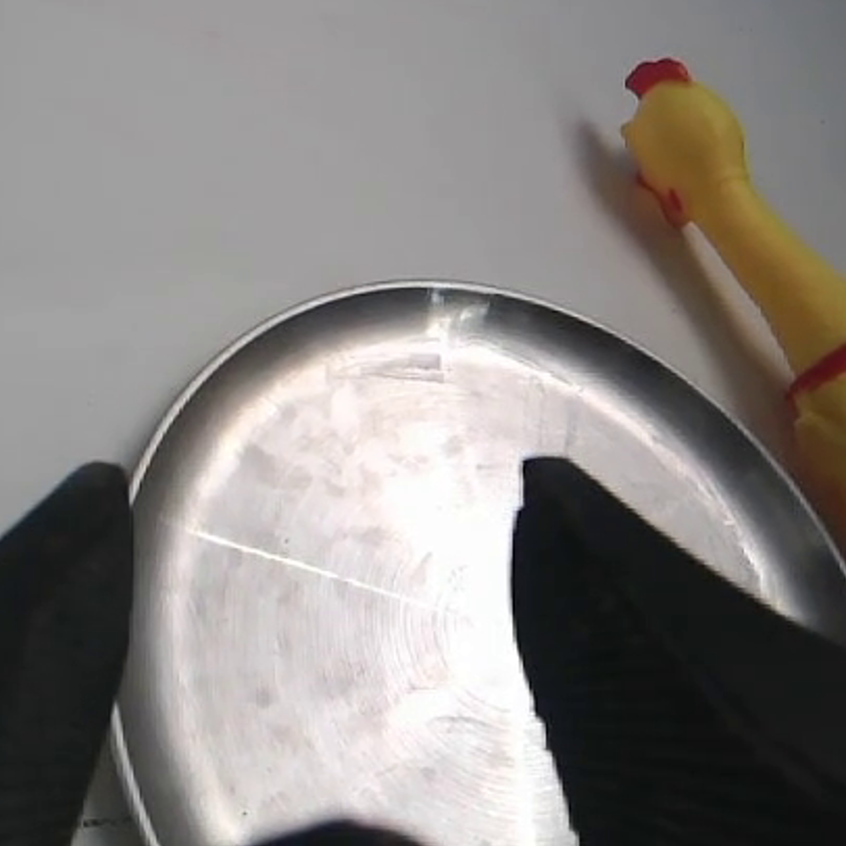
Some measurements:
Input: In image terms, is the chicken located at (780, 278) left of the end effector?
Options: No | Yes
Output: No
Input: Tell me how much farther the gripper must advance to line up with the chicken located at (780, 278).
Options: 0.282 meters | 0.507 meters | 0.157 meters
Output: 0.282 meters
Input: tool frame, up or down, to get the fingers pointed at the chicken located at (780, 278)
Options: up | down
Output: down
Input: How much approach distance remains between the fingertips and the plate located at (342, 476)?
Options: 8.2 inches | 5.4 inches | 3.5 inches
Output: 8.2 inches
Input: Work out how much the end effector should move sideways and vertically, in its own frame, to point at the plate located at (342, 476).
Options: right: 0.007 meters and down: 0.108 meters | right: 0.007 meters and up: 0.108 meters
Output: right: 0.007 meters and down: 0.108 meters
